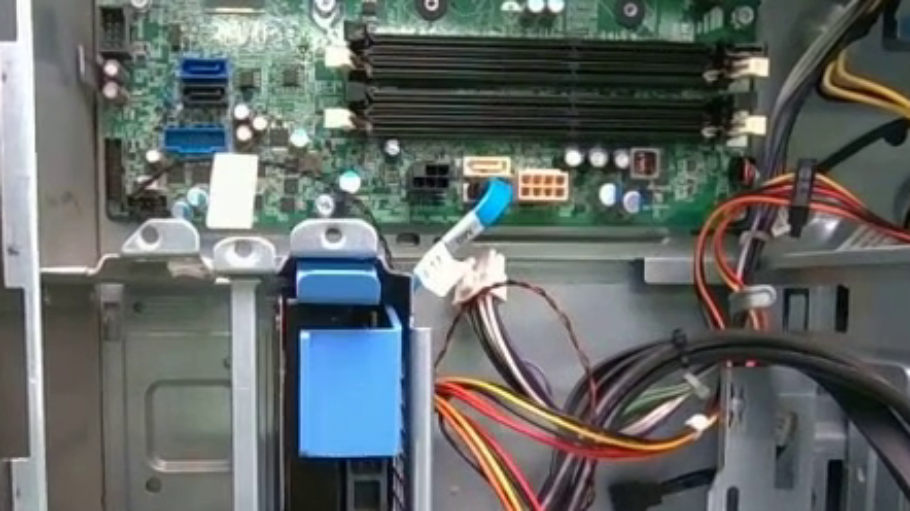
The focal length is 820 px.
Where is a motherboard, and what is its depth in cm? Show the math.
Pixel: (400, 31)
Edges: (99, 40), (752, 43)
Apparent span = sqrt((752 - 99)^2 + (43 - 40)^2) = 653 px
Physical span: about 23.8 cm
Distance = focal length * physical span / apparent span = 820 * 23.8 / 653 = 29.9 cm
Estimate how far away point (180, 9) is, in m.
0.290
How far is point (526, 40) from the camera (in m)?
0.294
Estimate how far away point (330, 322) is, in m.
0.167
